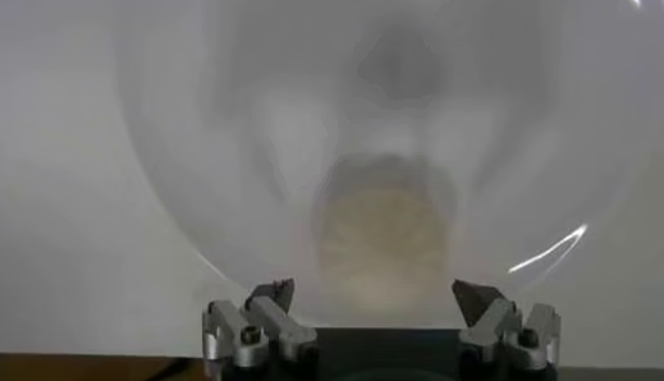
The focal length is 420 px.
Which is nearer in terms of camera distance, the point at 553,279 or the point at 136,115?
the point at 136,115

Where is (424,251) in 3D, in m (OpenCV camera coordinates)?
(0.064, 0.042, 0.288)

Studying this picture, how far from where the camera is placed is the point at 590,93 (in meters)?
0.255

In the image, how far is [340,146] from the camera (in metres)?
0.265

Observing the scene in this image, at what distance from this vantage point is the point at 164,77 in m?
0.246

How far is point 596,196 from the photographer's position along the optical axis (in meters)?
0.280

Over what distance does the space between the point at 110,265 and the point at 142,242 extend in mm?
27

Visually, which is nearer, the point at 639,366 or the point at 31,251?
the point at 31,251

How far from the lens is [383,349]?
0.151 meters

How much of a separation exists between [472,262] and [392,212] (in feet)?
0.234

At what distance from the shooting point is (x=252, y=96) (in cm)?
25.5

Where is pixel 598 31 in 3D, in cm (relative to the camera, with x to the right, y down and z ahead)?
(16.2, -9.7, 24.4)

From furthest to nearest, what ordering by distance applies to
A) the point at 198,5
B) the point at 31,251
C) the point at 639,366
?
the point at 639,366 > the point at 31,251 > the point at 198,5

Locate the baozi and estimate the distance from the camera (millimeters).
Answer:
(385, 232), 283 millimeters

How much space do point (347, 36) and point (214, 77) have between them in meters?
0.082

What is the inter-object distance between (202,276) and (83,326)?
8.9 cm

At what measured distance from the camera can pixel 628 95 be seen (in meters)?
0.252

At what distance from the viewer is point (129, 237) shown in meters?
0.278
